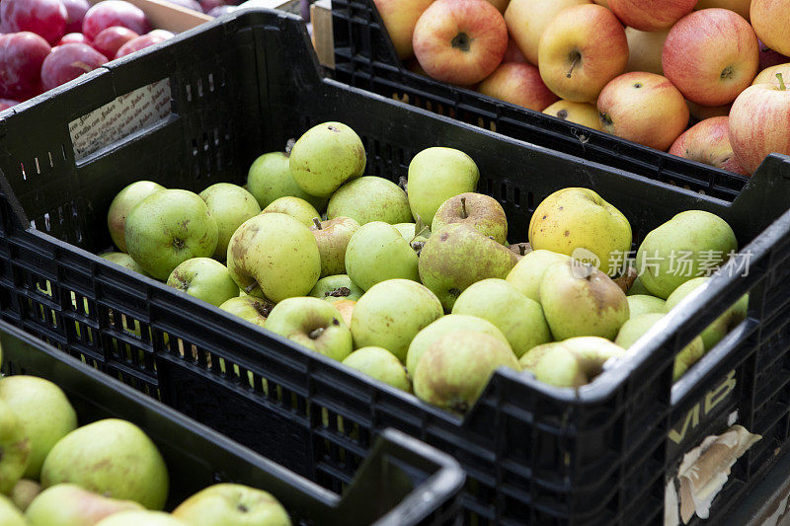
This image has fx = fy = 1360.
[INFO] estimated 3D distance, the red apple at (711, 56) to the yellow-green apple at (110, 463): 58 centimetres
[INFO] 3D distance between point (758, 326) and point (389, 33): 51 centimetres
[INFO] the yellow-green apple at (110, 463) distance from lens: 79 centimetres
[INFO] distance camera to the red apple at (711, 56): 108 centimetres
[INFO] nearest to cam (point (727, 355)|point (396, 39)): Point (727, 355)
[INFO] distance from camera to point (758, 326): 85 centimetres
[INFO] estimated depth of point (389, 33): 123 centimetres
